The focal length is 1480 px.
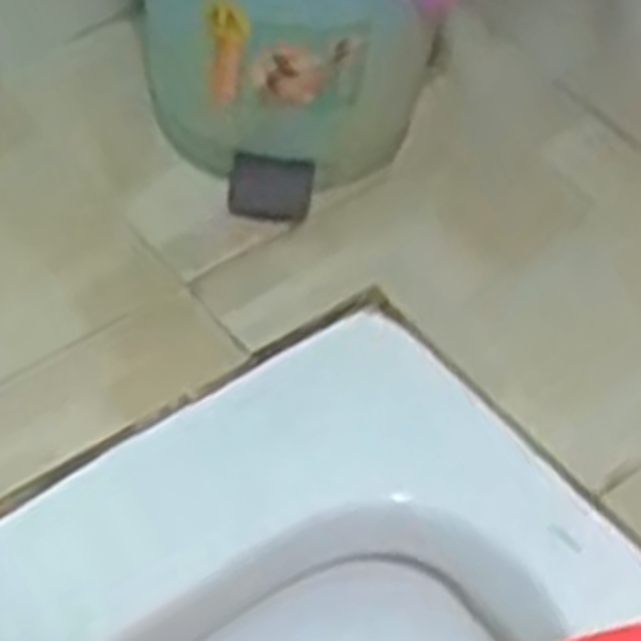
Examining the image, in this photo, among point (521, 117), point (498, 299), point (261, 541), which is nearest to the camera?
point (261, 541)

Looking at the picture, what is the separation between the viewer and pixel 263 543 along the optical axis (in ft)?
2.988

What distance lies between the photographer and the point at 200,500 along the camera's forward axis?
924 mm

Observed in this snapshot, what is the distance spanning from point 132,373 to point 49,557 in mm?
147

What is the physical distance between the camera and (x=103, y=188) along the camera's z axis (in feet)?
3.522

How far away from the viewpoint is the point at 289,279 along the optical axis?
3.443ft

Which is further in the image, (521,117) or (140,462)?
(521,117)

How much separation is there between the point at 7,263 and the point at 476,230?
33.8 centimetres

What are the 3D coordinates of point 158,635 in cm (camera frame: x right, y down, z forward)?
(-9.9, 19.2, 89.4)

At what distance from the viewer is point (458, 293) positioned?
105.1 cm

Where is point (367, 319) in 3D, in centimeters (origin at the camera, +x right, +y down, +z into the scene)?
(3.3, 0.0, 103.7)

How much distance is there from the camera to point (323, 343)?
3.362ft

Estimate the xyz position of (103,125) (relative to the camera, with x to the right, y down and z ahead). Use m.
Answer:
(-0.158, -0.142, 1.089)

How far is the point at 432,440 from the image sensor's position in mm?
961

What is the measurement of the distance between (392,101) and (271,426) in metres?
0.258

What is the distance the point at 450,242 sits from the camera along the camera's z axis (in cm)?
107.8

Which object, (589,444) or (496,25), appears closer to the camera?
(589,444)

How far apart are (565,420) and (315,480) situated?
17.6 centimetres

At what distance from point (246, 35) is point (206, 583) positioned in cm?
36.5

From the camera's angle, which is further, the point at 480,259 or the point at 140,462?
the point at 480,259

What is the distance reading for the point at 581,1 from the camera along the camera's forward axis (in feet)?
4.005

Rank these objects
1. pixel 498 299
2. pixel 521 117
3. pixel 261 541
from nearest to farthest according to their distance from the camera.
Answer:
pixel 261 541, pixel 498 299, pixel 521 117

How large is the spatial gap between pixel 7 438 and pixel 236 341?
17.2 cm
